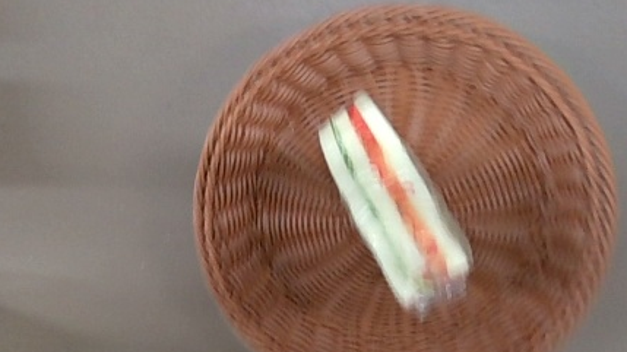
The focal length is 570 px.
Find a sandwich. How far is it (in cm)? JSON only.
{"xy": [392, 205], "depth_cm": 35.3}
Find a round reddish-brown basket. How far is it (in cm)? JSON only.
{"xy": [252, 292], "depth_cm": 44.7}
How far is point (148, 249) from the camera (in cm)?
48.5
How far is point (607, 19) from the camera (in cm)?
39.4
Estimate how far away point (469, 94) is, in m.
0.406
